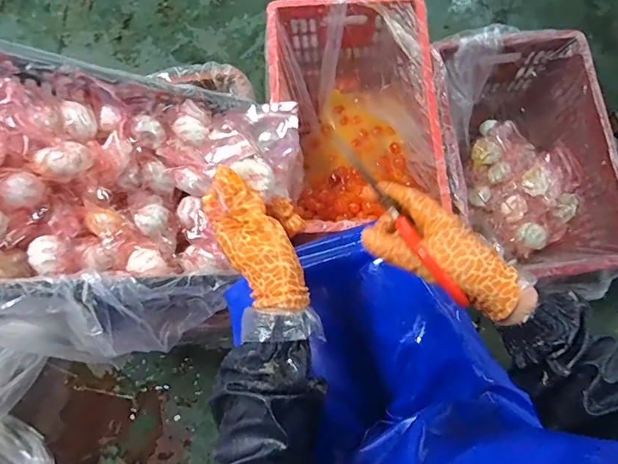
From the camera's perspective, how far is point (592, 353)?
0.354 meters

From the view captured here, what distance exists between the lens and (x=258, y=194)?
1.300ft

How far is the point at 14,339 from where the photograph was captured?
0.598 m

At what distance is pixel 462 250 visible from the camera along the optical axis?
1.240 ft

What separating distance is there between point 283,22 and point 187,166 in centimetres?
38.7

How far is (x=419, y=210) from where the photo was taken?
41.0 centimetres

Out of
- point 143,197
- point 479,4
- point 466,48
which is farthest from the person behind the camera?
point 479,4

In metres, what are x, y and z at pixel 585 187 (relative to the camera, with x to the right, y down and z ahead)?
(0.544, -0.087, 0.804)

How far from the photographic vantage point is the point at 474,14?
1.090 metres

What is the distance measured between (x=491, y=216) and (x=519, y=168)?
12.5 cm

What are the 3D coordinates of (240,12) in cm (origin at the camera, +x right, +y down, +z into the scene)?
(-17.3, -56.2, 112.2)

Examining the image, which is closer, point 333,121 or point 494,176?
point 494,176

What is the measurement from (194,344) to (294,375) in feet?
2.063

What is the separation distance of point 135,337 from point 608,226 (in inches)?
31.42

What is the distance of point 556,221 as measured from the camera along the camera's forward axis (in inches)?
33.20

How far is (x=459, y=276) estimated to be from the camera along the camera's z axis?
0.373m

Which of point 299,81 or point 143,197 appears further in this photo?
point 299,81

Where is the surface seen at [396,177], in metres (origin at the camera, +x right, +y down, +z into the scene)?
(0.198, -0.122, 0.956)

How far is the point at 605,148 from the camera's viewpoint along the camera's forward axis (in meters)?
0.738

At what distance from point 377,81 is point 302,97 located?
16.8 centimetres

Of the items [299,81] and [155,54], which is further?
[155,54]

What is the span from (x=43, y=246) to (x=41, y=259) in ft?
0.054

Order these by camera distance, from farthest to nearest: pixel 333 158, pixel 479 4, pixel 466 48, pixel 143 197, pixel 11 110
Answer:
1. pixel 479 4
2. pixel 333 158
3. pixel 466 48
4. pixel 143 197
5. pixel 11 110
